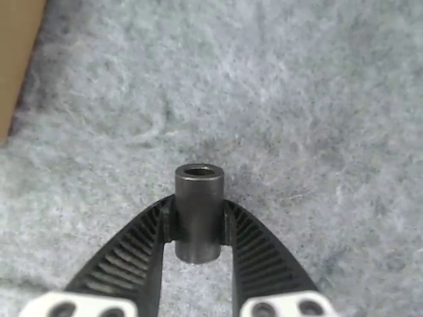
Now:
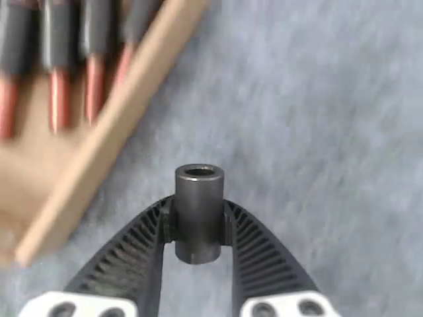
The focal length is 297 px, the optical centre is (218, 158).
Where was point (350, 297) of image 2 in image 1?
[347, 164]
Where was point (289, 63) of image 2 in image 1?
out of view
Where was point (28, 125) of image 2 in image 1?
out of view
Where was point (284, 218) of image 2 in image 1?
[265, 77]
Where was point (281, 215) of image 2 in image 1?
[261, 74]
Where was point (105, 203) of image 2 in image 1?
[37, 79]
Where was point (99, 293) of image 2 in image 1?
on the gripper
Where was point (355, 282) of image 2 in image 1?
[353, 147]
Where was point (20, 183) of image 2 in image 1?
out of view
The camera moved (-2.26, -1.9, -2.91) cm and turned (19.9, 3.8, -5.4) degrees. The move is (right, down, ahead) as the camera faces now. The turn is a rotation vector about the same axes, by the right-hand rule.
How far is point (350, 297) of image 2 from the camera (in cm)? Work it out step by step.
Same point in image 1: (347, 164)
Lens distortion: small
With the camera's turn undone = (347, 164) rotated by (-19.9, -3.8, 5.4) degrees = (327, 283)
Shift in x = 327 - 350 = -23 px
Pixels from centre = 327 - 218 = 109 px
Depth = (focal length · move right - pixels from centre · move ahead) / shift = (297 · (-2.26) - 109 · (-2.91)) / (-23) = (-671.22 - (-317.19)) / (-23) = -354.03 / (-23) = 15.4 cm
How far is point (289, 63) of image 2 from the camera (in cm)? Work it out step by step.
Same point in image 1: out of view, so can't triangulate
Depth ≈ 17.2 cm
